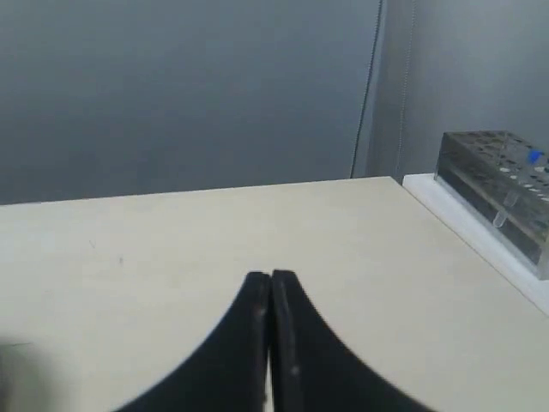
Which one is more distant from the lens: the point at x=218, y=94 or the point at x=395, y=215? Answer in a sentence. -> The point at x=218, y=94 lies farther out.
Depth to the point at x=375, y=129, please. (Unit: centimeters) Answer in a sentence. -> I'd estimate 103.3 cm.
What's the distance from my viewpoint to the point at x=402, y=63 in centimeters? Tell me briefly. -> About 99.0 cm from the camera.
